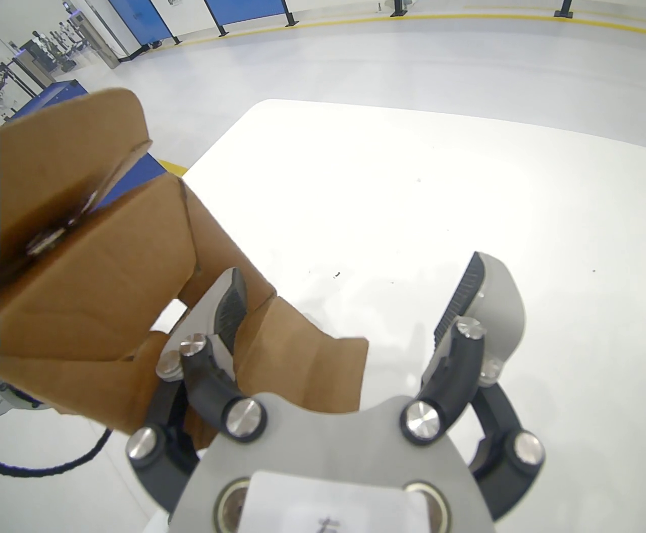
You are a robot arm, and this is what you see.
Prompt: How do the spot at 552,490 and the spot at 600,307 compare, which is closer to the camera? Return JSON.
Response: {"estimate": "spot at 552,490"}

Prompt: How far is the spot at 566,117 from where the picture was taken (cm)? No need to be exact. Return JSON.
Response: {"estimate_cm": 126}

Prompt: Is it the case that the spot at 512,29 is closer to the camera than the white table at 403,177? Return JSON.
Response: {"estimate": false}

Prompt: Who's closer to the camera, the spot at 230,63 or the spot at 510,290? Return JSON.
Response: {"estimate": "spot at 510,290"}

Prompt: What's the depth of the spot at 111,469 in this frame (cm)? No need to be exact. Return JSON.
Response: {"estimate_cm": 28}

Prompt: How far does the spot at 600,307 sit from the white table at 403,177 (cm)? No need to be exact. Return JSON.
Response: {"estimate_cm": 30}

Prompt: Length of the straight line joining the spot at 552,490 and the spot at 230,63 (cm)? No need to be exact. Return JSON.
Response: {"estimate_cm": 401}

